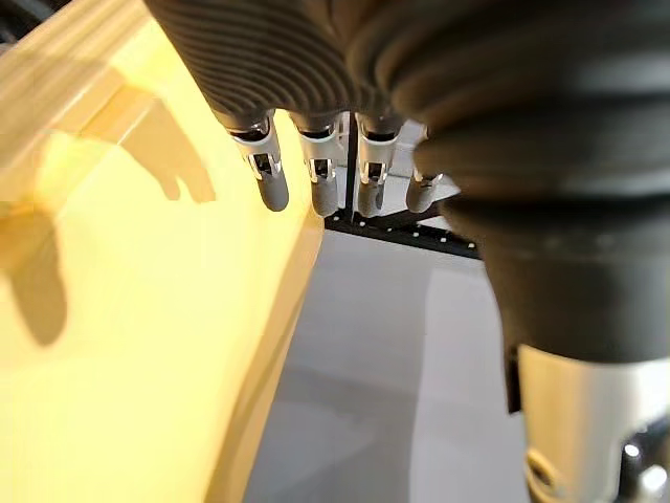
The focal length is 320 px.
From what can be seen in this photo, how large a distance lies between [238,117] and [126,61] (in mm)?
62

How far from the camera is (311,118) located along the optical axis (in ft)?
0.337

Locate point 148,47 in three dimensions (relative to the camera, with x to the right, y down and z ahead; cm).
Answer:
(-7.8, -8.5, 12.6)

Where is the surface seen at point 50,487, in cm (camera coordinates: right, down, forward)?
(-10.7, 8.2, 11.3)

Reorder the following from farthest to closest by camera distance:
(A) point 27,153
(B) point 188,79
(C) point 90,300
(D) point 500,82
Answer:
1. (B) point 188,79
2. (C) point 90,300
3. (A) point 27,153
4. (D) point 500,82

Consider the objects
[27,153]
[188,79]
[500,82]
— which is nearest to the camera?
[500,82]

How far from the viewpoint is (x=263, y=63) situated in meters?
0.072

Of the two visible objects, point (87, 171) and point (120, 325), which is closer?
point (87, 171)

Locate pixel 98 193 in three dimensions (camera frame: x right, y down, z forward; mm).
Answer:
(-85, -24, 110)

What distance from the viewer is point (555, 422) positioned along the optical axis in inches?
2.23

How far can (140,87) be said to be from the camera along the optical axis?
12.3cm

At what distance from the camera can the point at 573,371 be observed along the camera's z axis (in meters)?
0.052

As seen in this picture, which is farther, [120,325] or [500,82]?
[120,325]

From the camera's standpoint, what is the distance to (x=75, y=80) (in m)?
0.105

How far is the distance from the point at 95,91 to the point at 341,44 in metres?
0.097

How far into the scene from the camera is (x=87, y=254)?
0.364 ft

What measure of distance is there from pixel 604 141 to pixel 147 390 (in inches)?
7.79

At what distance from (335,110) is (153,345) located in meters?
0.144

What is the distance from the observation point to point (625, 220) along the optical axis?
43 millimetres

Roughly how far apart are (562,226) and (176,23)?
8.0cm

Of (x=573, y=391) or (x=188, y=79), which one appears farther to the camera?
(x=188, y=79)

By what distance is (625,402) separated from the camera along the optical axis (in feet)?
0.164
